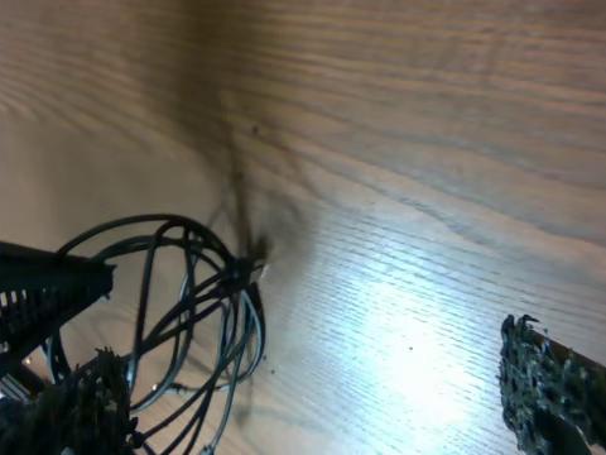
depth to pixel x=44, y=211:
46.1 cm.
depth to pixel x=412, y=23:
21.4 cm.
depth to pixel x=304, y=411:
32.7 cm.
depth to pixel x=107, y=422:
8.6 cm.
depth to pixel x=481, y=91:
20.6 cm.
